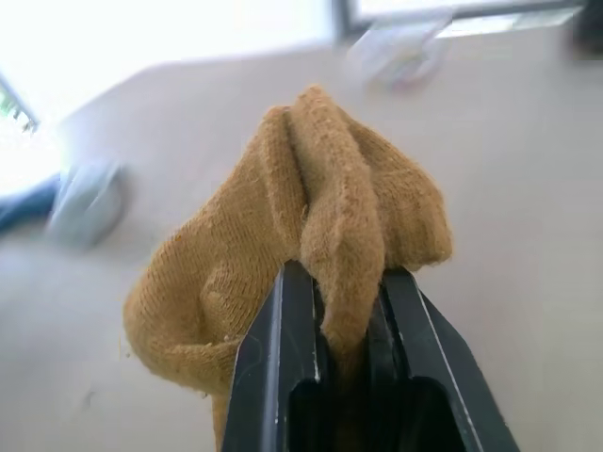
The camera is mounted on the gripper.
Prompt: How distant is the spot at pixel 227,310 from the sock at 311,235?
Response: 3.5 cm

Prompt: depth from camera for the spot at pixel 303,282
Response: 7.2 cm

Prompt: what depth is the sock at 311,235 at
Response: 7.7 cm

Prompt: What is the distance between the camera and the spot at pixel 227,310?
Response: 9.7 cm

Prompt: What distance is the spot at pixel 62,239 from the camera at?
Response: 37.8 cm

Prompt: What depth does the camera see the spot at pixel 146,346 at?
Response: 9.3 cm

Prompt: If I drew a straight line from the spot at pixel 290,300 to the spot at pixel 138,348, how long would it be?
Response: 5.2 cm

